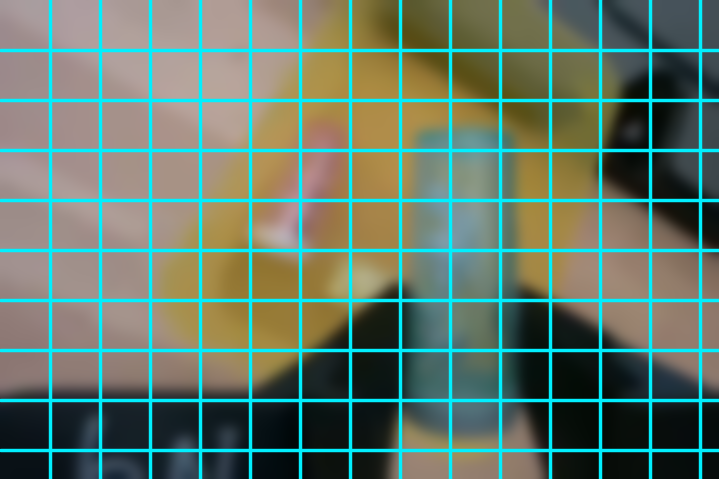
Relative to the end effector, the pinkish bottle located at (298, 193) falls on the left.
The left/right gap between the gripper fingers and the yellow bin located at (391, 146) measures 2.4 cm to the left.
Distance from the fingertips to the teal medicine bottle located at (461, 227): 2.9 cm.
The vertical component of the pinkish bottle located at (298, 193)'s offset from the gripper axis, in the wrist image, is 0.9 cm up.
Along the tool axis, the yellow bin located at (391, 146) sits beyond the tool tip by 13.1 cm.
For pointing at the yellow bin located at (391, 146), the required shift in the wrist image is up.
